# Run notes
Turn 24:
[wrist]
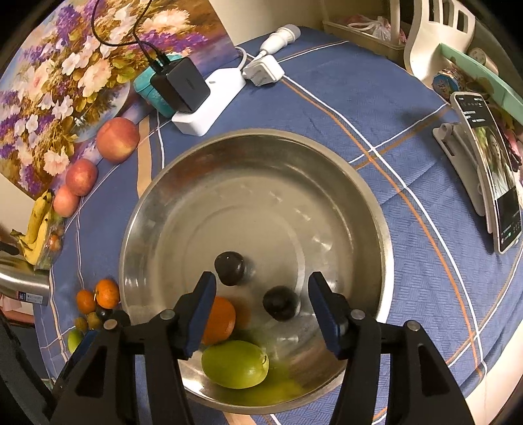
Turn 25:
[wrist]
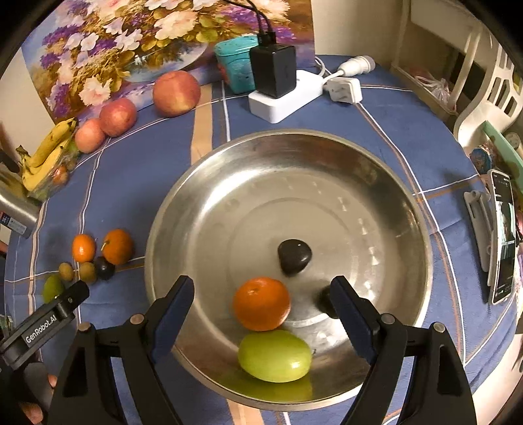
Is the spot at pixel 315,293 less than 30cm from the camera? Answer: yes
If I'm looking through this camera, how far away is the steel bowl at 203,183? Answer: roughly 17.8cm
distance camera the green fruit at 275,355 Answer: roughly 10.4cm
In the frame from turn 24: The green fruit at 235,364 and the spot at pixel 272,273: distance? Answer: roughly 7.5cm
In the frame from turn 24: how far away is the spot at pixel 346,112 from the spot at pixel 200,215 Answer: roughly 19.1cm
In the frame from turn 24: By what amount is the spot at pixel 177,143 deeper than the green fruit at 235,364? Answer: roughly 12.7cm
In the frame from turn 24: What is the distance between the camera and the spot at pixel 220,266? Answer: roughly 14.8cm
